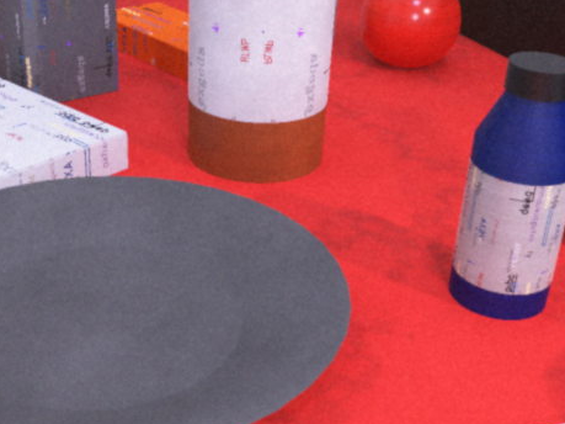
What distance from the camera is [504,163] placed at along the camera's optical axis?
1.337 ft

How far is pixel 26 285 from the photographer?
0.437 m

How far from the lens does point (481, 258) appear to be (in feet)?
1.417

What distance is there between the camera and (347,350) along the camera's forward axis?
1.352ft

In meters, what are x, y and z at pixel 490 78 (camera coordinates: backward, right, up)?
(-0.757, 0.172, 0.110)

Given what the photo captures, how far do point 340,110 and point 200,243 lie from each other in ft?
0.777

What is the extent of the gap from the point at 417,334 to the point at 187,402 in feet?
0.399

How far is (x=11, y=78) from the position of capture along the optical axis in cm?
65.4

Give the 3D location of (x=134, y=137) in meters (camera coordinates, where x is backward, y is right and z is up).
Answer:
(-0.610, -0.099, 0.050)

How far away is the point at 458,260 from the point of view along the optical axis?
17.60 inches

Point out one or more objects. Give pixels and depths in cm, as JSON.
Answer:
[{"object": "plate", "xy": [88, 319], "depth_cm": 41.4}, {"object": "bottle", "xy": [517, 191], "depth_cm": 41.0}]

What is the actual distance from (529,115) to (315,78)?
17.2 cm

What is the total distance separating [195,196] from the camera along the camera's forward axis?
0.497m

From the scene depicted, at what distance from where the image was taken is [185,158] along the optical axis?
585mm
